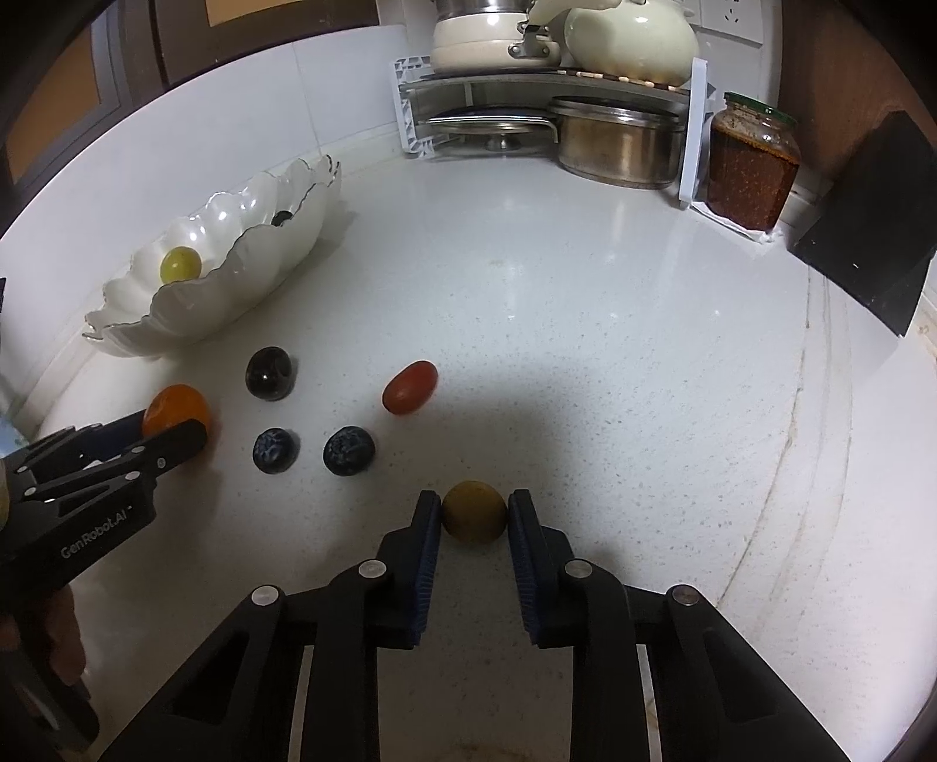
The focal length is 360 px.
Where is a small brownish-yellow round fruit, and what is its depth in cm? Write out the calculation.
Location: (473, 506)
Edges: (474, 480), (474, 543)
Span in the image = 543 - 480 = 63 px
True span ≈ 2.1 cm
Depth = focal length × true span / span in the image = 360 × 2.1 / 63 = 12.0 cm
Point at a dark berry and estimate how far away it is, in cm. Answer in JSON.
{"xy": [349, 448], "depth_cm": 14.0}
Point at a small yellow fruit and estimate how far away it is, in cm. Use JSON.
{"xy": [183, 263], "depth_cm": 25.1}
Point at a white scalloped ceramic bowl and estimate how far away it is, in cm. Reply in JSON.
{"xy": [242, 220], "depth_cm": 31.6}
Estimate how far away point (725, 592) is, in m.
0.098
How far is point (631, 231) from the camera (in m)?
0.257
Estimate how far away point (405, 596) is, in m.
0.074
